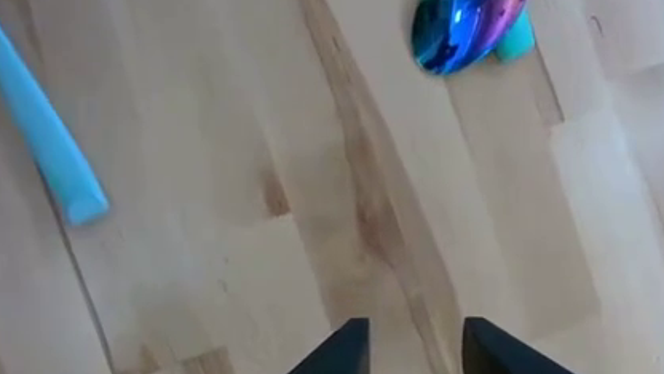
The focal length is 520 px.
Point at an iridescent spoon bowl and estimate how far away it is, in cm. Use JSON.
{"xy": [466, 18], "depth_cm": 23.6}
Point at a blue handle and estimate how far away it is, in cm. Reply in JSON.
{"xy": [31, 117], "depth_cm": 19.7}
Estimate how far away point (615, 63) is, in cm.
27.0
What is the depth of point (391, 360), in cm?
23.2
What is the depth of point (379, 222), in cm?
23.3
